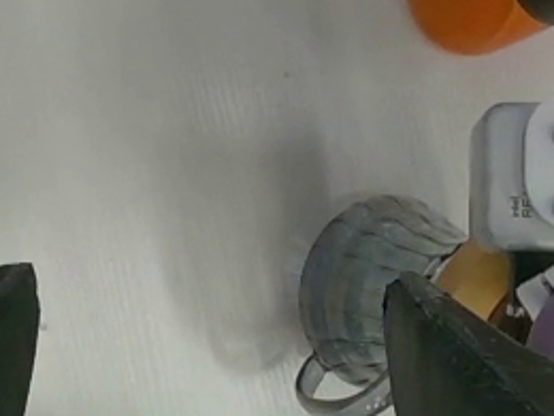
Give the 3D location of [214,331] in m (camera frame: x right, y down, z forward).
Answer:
(-0.035, 0.067, 0.454)

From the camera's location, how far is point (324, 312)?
44.9cm

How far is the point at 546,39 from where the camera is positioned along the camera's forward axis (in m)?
0.545

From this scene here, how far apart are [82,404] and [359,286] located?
15.5cm

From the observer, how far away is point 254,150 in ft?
1.501

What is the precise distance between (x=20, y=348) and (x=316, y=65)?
0.357m

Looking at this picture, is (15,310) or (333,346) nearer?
(15,310)

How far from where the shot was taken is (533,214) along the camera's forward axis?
0.768 ft

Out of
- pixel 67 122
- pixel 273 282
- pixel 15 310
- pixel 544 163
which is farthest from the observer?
pixel 273 282

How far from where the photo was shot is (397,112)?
49.7 cm

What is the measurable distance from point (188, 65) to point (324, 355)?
0.567 feet

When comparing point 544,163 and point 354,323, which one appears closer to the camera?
point 544,163

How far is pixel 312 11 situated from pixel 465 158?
0.445ft

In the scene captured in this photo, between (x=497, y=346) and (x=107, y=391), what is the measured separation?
1.148 ft

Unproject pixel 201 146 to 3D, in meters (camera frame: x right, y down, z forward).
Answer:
(-0.041, -0.033, 0.443)

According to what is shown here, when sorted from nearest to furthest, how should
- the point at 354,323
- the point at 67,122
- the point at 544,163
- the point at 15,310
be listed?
1. the point at 15,310
2. the point at 544,163
3. the point at 67,122
4. the point at 354,323

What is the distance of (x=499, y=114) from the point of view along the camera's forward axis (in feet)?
0.773

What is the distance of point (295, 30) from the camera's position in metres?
0.464

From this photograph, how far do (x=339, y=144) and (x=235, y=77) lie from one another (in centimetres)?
7.4

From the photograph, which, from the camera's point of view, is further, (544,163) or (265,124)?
(265,124)

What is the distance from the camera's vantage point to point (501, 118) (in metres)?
0.235

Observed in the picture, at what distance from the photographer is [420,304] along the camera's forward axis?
127mm

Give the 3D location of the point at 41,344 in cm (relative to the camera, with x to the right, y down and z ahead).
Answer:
(-11.9, 6.9, 41.2)
